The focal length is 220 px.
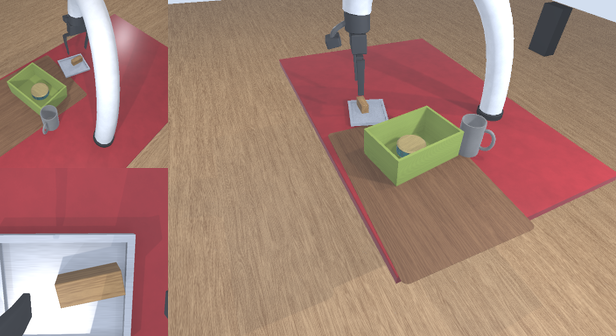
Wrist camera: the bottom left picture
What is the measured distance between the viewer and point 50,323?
24.4 centimetres

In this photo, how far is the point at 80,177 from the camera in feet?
0.707

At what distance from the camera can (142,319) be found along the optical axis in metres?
0.248

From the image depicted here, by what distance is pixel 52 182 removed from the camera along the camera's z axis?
216mm

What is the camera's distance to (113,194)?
0.719 feet

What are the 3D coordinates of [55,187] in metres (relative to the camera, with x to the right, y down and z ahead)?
(-0.028, -0.063, 0.217)

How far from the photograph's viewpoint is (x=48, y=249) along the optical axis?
0.226 m

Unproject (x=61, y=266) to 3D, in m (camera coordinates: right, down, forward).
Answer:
(-0.023, 0.015, 0.231)

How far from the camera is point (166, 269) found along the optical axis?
0.236 meters

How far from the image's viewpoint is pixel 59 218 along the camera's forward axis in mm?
224

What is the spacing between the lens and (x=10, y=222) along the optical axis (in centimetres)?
22.4
